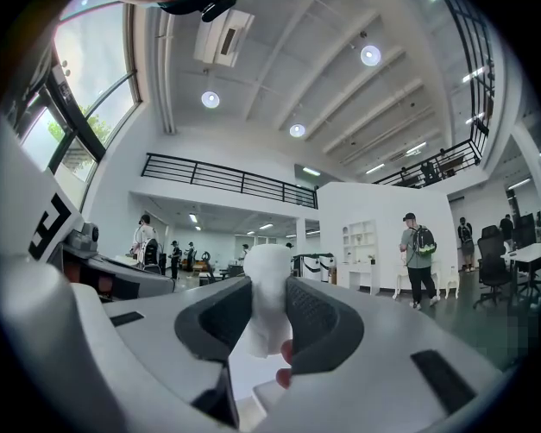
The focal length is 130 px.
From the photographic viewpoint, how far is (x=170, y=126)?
3093mm

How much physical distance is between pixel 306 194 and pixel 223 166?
327.1 centimetres

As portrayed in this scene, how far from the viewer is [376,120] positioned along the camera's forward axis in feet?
11.531

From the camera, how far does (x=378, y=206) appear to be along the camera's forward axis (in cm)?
280.7

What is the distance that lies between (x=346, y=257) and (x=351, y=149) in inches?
198.99

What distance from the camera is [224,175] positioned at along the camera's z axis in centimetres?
372.5

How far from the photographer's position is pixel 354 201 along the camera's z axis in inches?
135.79

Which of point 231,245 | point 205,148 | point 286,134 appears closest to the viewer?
point 205,148

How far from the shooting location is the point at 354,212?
134.07 inches

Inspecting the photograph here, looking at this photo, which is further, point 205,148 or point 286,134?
point 286,134

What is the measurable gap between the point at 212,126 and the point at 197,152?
1.242 m

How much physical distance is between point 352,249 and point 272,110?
536.0 centimetres

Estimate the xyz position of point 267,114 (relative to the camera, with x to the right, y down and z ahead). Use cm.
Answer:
(-14.2, -382.3, 414.7)

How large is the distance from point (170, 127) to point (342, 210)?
20.219ft

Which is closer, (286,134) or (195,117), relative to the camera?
(195,117)

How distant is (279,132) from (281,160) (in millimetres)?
1355

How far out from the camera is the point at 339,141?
486.0cm

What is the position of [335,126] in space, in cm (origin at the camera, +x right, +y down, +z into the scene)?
(263.7, -369.5, 438.0)

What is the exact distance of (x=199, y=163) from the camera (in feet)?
10.927

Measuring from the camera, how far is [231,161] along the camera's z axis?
3.916 metres

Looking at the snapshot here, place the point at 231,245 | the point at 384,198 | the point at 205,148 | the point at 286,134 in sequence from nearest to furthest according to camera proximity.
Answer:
the point at 384,198
the point at 205,148
the point at 286,134
the point at 231,245

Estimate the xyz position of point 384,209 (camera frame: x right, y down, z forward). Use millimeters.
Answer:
(2867, -180, 2664)
